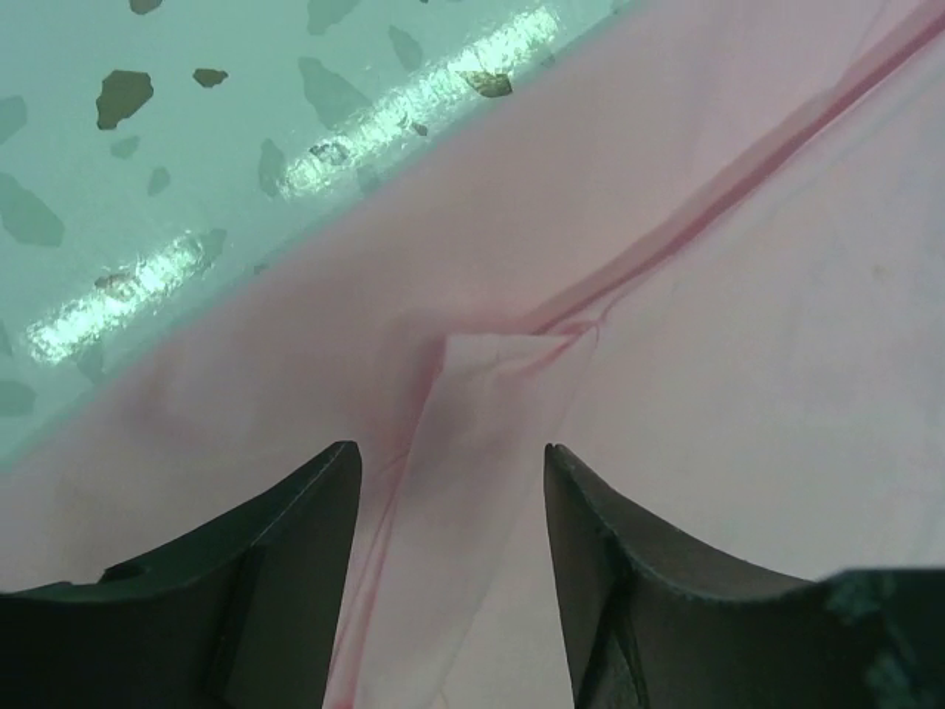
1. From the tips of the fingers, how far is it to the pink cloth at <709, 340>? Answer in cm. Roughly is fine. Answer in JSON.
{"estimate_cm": 13}
